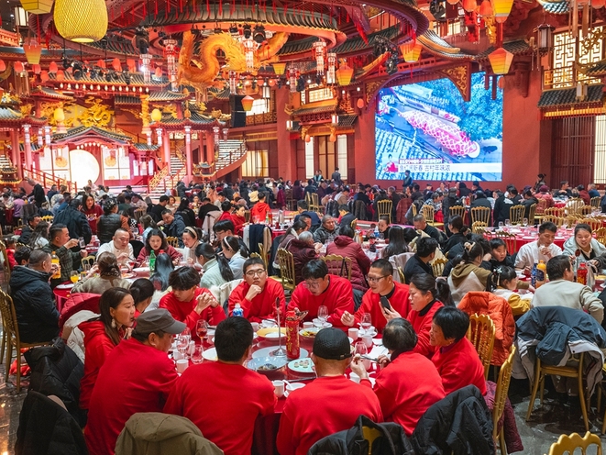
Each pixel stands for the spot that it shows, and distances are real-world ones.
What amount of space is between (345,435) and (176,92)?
22.7m

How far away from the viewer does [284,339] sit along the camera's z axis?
351 cm

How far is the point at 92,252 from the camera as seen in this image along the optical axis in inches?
292

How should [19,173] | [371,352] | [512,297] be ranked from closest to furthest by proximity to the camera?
[371,352] → [512,297] → [19,173]

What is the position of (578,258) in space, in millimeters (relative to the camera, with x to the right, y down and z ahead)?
(2773, 310, 5609)

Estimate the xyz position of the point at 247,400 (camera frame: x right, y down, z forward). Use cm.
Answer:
(-23, 73, 238)

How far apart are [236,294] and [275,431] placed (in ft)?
5.91

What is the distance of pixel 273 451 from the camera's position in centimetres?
257

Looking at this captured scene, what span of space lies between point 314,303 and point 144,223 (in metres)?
3.46

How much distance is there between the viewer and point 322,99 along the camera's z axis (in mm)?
20913

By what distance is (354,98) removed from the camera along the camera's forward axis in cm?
1930

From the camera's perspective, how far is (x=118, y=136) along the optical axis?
2456 centimetres

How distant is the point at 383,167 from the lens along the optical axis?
1874 centimetres

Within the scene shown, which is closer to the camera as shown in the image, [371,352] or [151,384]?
[151,384]

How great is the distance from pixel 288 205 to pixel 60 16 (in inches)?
581

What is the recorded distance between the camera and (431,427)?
7.35 ft

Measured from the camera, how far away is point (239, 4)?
793 centimetres

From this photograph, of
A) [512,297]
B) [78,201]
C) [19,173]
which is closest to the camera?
[512,297]

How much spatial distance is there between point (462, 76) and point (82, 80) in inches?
595

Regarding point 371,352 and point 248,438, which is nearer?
point 248,438

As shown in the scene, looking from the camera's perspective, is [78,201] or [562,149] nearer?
[78,201]

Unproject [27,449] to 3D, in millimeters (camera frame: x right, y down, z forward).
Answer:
(-1068, 857, 2191)

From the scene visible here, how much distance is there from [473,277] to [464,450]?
2.45m
